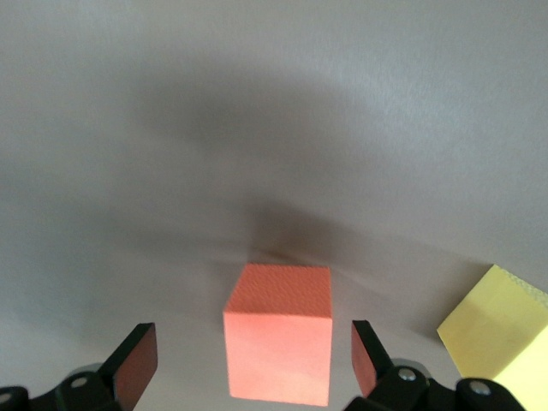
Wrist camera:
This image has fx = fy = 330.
**Question:** Give the range difference of point [205, 390] relative to the orange block located at [279, 330]. (in centimeters) Return JSON.
**Answer:** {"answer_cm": 8.5}

**Question:** camera to point [395, 216] distance pls
(in centimeters) Return JSON.
**Answer:** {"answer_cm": 21.4}

**Question:** Depth-wise, point [204, 147] or point [383, 378]: which comes first? Return JSON.
**Answer:** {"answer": "point [383, 378]"}

**Question:** When you look at this photo, can you tell me which of the two, point [390, 335] or point [293, 307], is positioned farther away from the camera that took it? Return JSON.
**Answer:** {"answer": "point [390, 335]"}

**Question:** how far is it point [293, 307] to the orange block located at [279, 330]
(in centimeters) Return JSON.
**Answer:** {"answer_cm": 1.5}

**Question:** depth from camera for point [80, 119]
(in centimeters) Return JSON.
**Answer:** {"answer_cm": 22.0}

**Question:** How far is point [390, 335] from point [383, 378] in centimeters? Return JSON.
**Answer:** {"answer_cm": 15.0}

